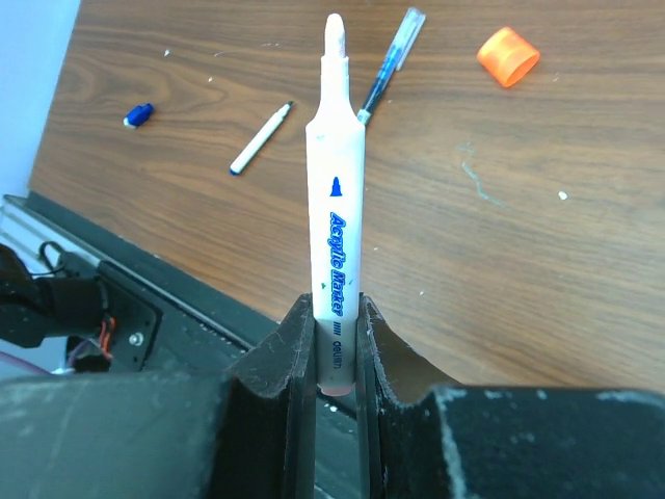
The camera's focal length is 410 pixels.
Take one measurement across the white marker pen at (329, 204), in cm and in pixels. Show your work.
Actual size: about 1.3 cm
Edges: (309, 204), (362, 204)
Size in pixels = 362 - 309 = 53 px
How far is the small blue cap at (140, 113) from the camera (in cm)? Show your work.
Actual size: about 3.8 cm
Edges: (126, 125), (152, 105)
Size in pixels = sqrt((152 - 126)^2 + (125 - 105)^2) = 33 px
Distance from the camera = focal length * actual size / size in pixels = 410 * 3.8 / 33 = 47.2 cm
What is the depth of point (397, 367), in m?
0.08
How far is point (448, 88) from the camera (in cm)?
29.9
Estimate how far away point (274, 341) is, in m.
0.10
